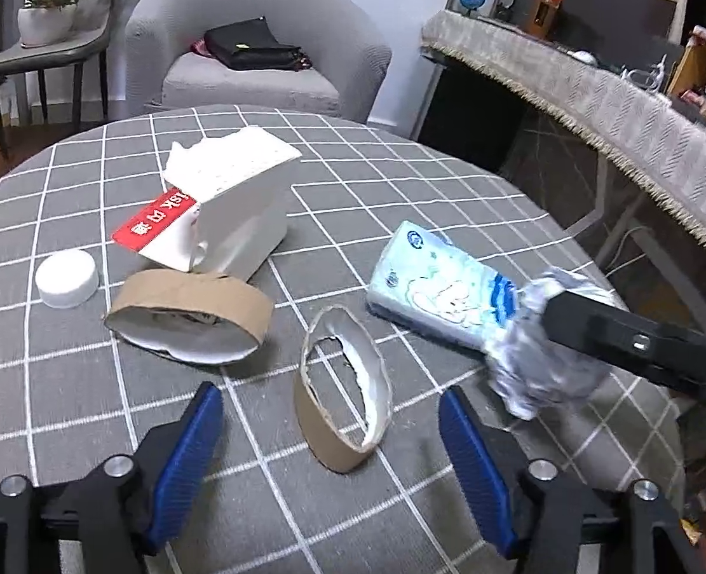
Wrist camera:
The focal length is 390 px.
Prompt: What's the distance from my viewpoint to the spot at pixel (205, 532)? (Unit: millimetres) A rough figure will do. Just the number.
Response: 97

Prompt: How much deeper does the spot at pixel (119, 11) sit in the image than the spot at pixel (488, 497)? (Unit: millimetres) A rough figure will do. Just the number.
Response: 941

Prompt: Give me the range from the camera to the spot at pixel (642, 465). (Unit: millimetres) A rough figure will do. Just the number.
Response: 155

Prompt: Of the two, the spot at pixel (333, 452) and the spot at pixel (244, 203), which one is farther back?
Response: spot at pixel (244, 203)

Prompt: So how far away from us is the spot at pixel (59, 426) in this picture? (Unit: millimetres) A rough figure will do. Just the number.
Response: 102

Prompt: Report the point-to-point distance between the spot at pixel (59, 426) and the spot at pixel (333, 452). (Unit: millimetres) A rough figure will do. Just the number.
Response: 99

